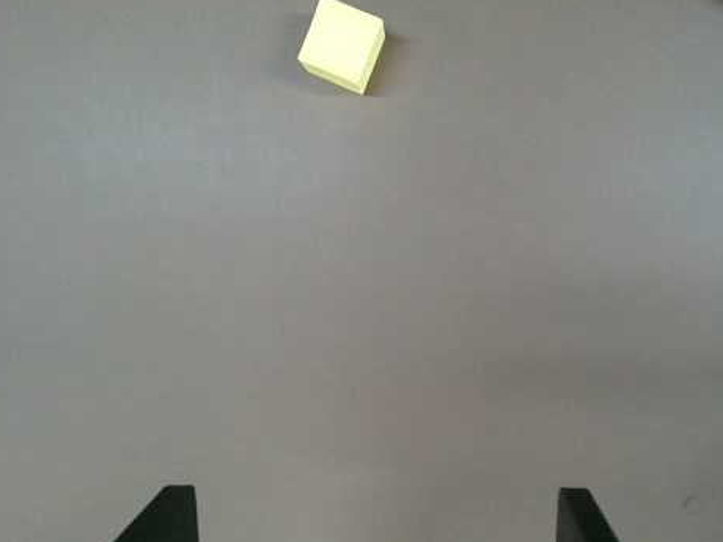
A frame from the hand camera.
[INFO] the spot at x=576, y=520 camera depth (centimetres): 12.8
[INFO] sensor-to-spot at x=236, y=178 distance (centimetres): 65.5
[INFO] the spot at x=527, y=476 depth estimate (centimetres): 66.2
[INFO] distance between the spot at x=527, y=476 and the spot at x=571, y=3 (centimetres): 50.5
